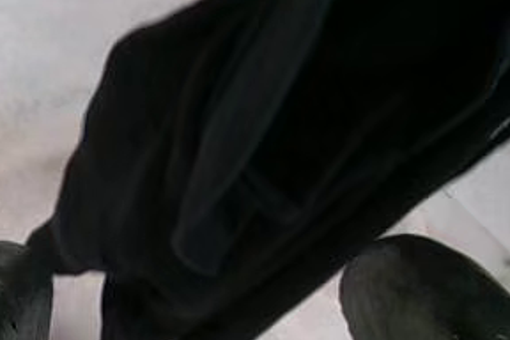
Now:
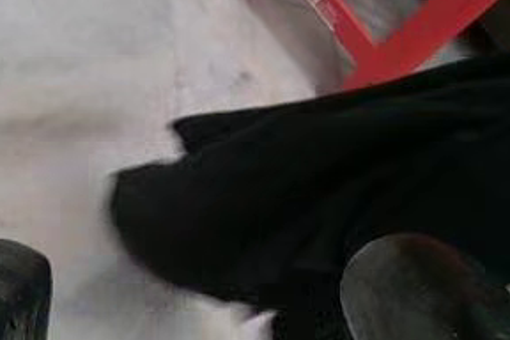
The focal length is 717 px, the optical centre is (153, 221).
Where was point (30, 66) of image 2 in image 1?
[63, 100]
